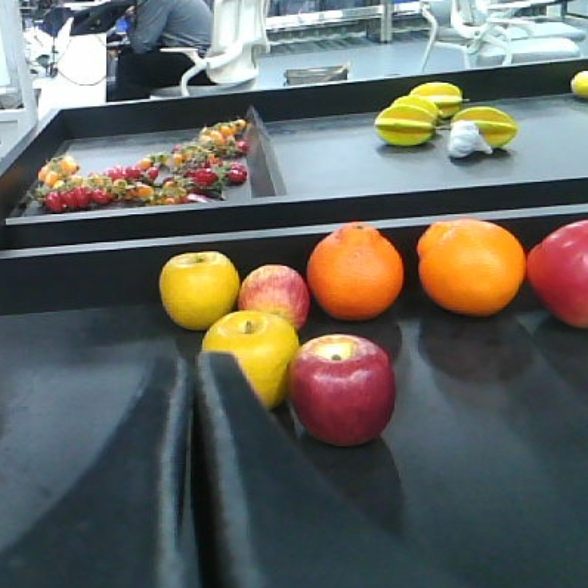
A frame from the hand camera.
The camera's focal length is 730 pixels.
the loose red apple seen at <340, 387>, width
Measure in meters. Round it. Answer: 0.08 m.
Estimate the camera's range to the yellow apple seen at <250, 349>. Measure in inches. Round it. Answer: 23 in.
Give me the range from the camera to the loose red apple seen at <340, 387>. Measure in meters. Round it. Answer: 0.53 m.
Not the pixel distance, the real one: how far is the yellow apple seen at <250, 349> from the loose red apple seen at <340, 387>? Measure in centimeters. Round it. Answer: 8 cm.
